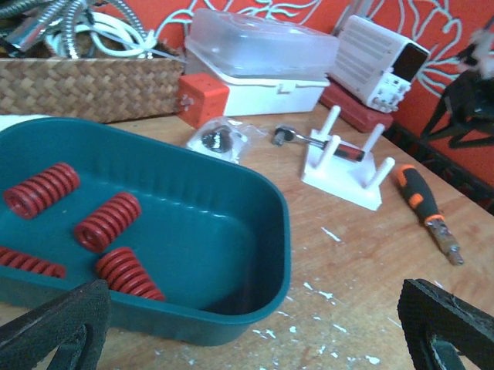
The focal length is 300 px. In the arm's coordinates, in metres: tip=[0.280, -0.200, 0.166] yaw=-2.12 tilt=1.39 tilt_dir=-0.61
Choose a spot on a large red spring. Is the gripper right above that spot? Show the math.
Large red spring: pixel (28, 198)
Where the gripper would land: below the image
Offset right in the image: about -0.158 m
Offset up in the image: about 0.132 m
Image right, in the arm's axes = (cos(yaw), sin(yaw)) = (cos(-2.12), sin(-2.12)) = (-0.522, -0.853)
Image up, in the arm's axes = (-sin(yaw), cos(yaw)) = (0.853, -0.522)
Move = offset right * image right + offset up * image up = -0.158 * (-0.522, -0.853) + 0.132 * (0.853, -0.522) = (0.195, 0.066) m
New position = tip + move = (0.280, -0.200) + (0.195, 0.066) = (0.475, -0.134) m
Distance to move = sqrt(0.195^2 + 0.066^2) = 0.206 m
Lined up (within 0.02 m)? 0.206 >= 0.02, so no
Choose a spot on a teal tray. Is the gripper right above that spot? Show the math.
Teal tray: pixel (210, 237)
Where the gripper would land: below the image
Offset right in the image: about -0.004 m
Offset up in the image: about 0.158 m
Image right, in the arm's axes = (cos(yaw), sin(yaw)) = (cos(-2.12), sin(-2.12)) = (-0.522, -0.853)
Image up, in the arm's axes = (-sin(yaw), cos(yaw)) = (0.853, -0.522)
Move = offset right * image right + offset up * image up = -0.004 * (-0.522, -0.853) + 0.158 * (0.853, -0.522) = (0.137, -0.079) m
New position = tip + move = (0.280, -0.200) + (0.137, -0.079) = (0.417, -0.279) m
Distance to move = sqrt(0.137^2 + (-0.079)^2) = 0.158 m
Lined up (within 0.02 m)? 0.158 >= 0.02, so no
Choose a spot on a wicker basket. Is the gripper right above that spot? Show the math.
Wicker basket: pixel (100, 90)
Where the gripper would land: below the image
Offset right in the image: about -0.165 m
Offset up in the image: about 0.293 m
Image right, in the arm's axes = (cos(yaw), sin(yaw)) = (cos(-2.12), sin(-2.12)) = (-0.522, -0.853)
Image up, in the arm's axes = (-sin(yaw), cos(yaw)) = (0.853, -0.522)
Move = offset right * image right + offset up * image up = -0.165 * (-0.522, -0.853) + 0.293 * (0.853, -0.522) = (0.336, -0.012) m
New position = tip + move = (0.280, -0.200) + (0.336, -0.012) = (0.616, -0.212) m
Distance to move = sqrt(0.336^2 + (-0.012)^2) = 0.336 m
Lined up (within 0.02 m)? 0.336 >= 0.02, so no
